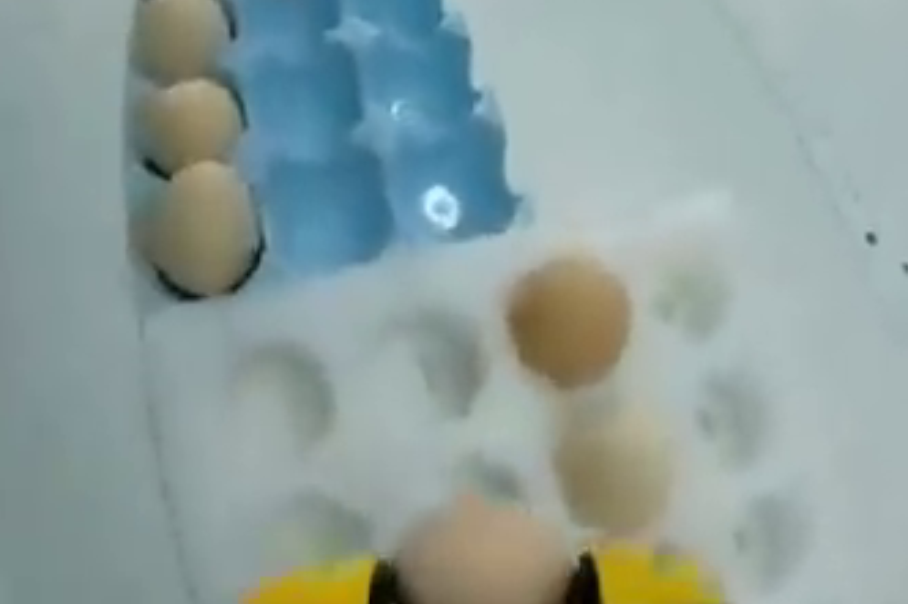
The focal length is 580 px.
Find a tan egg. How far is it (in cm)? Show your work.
Pixel: (567, 310)
Opposite edges: (568, 255), (568, 386)
Size in pixels = 386 − 255 = 131 px
Physical size ≈ 4.3 cm
Depth = focal length × physical size ÷ size in pixels = 580 × 4.3 ÷ 131 = 19.0 cm
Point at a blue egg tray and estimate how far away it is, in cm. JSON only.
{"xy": [373, 146], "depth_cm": 20.0}
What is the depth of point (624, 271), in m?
0.205
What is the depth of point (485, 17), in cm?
27.4
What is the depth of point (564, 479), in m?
0.174
